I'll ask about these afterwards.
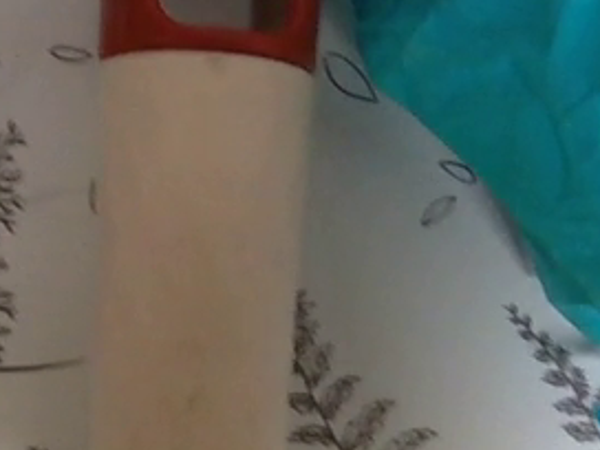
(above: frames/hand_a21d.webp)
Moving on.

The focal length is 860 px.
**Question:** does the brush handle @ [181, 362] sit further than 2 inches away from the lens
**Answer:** yes

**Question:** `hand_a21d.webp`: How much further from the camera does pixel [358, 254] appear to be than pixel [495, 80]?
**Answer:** around 0.9 inches

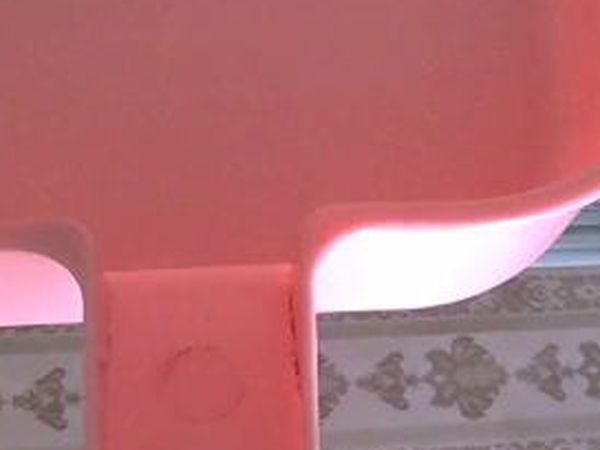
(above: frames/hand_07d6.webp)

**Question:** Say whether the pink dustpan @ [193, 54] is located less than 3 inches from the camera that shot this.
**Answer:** no

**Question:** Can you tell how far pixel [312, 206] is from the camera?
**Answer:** around 5.4 inches

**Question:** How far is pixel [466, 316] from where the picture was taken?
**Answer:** around 28.7 inches

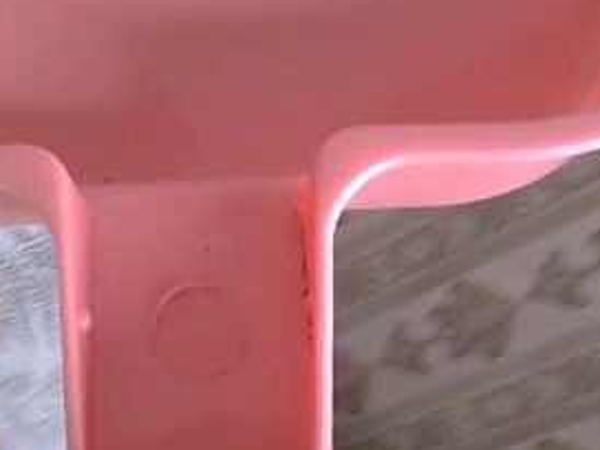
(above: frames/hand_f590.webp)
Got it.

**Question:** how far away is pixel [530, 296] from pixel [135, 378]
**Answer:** around 24.2 inches

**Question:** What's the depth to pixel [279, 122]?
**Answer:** around 4.6 inches

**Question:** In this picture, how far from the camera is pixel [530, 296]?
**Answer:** around 26.1 inches

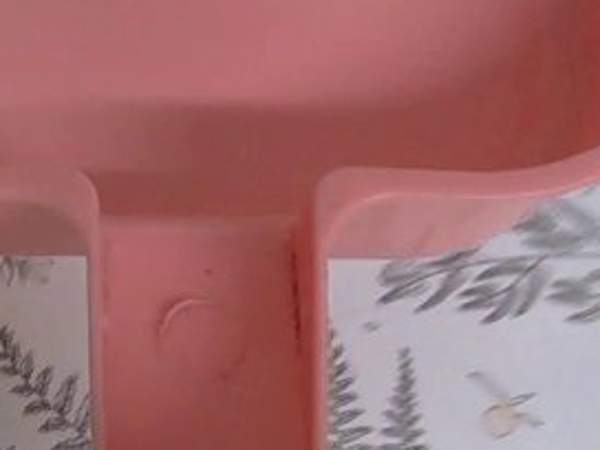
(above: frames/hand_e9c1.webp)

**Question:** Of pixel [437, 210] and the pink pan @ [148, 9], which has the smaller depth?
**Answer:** pixel [437, 210]

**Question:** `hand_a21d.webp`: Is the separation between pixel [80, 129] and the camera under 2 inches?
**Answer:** no

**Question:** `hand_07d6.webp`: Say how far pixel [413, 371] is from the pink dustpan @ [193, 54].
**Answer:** around 23.1 inches

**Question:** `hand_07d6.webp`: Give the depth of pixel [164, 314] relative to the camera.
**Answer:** around 3.7 inches

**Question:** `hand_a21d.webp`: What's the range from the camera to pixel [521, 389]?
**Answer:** around 4.5 inches

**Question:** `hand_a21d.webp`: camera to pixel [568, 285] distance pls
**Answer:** around 4.0 inches

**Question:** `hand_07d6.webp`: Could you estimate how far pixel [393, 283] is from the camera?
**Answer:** around 4.4 inches

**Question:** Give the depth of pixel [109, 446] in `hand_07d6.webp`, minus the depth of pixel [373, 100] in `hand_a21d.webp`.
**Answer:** -1.0 inches

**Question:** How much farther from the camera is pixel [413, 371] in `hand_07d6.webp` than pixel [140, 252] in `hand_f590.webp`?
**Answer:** 24.4 inches

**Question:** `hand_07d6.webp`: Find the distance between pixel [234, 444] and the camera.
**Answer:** around 3.5 inches

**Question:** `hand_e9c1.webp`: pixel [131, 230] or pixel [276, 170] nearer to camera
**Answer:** pixel [131, 230]

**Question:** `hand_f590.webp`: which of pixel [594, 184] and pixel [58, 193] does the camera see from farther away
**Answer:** pixel [594, 184]

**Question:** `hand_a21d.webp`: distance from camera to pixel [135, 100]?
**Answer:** around 3.4 inches

